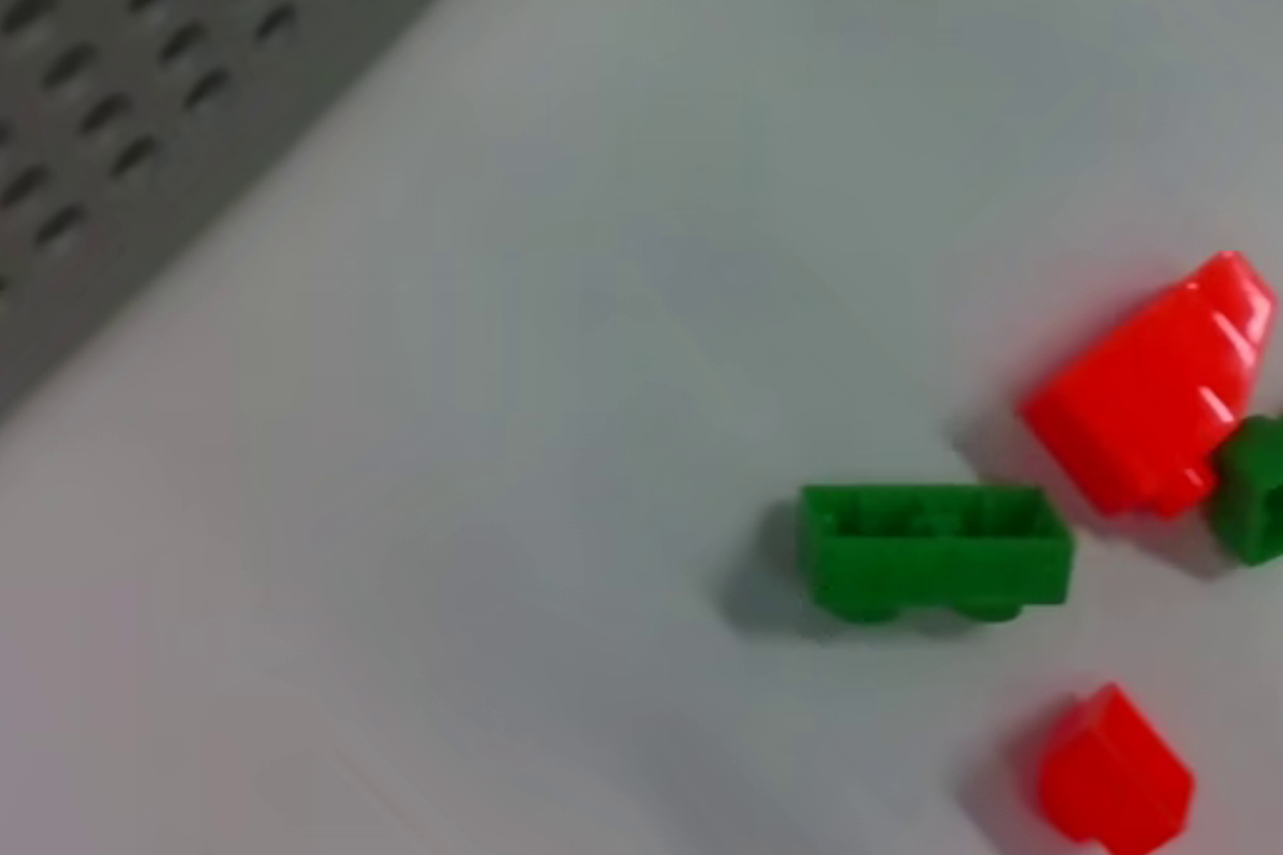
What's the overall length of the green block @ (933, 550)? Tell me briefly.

Around 3 cm, longest side.

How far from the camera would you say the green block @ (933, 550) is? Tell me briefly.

I'd estimate 18 cm.

